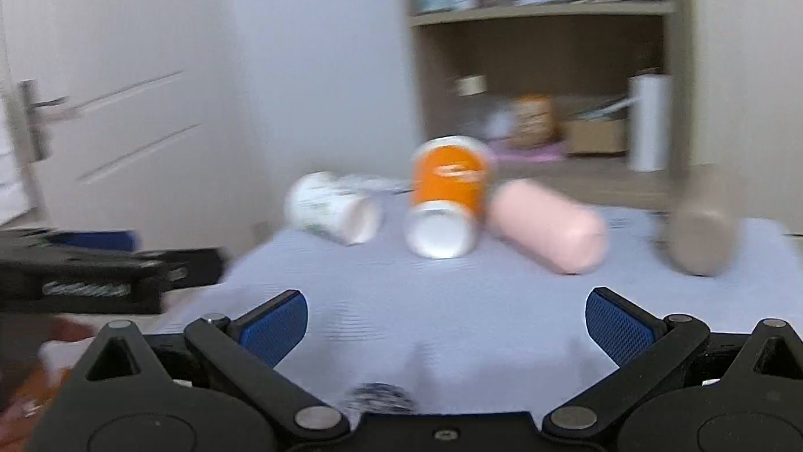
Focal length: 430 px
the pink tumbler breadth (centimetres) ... 6
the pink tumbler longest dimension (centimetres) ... 12
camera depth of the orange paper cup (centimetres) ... 45
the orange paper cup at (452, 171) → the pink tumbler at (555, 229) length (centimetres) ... 13
